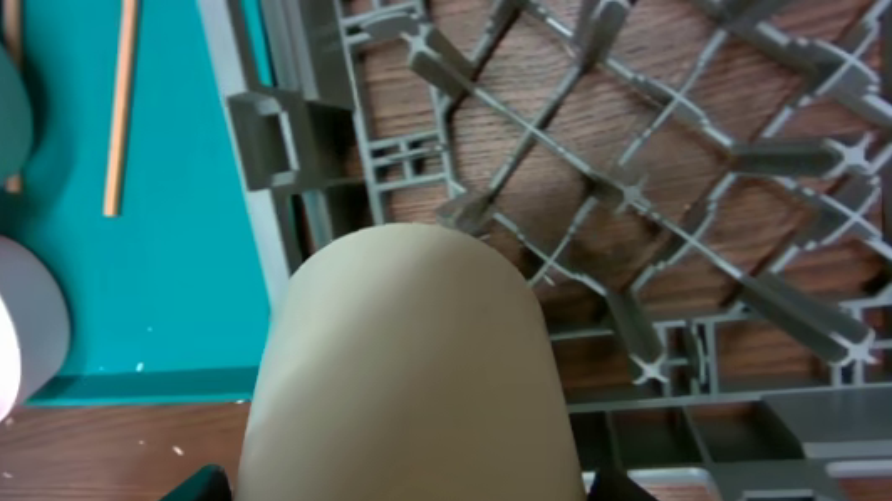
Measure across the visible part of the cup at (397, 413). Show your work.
Actual span ≈ 5.4 cm
Edge pixels: (250, 413), (567, 413)
Span in the image = 567 - 250 = 317 px
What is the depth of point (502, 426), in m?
0.081
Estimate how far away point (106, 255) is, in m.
0.309
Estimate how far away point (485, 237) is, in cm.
24.3
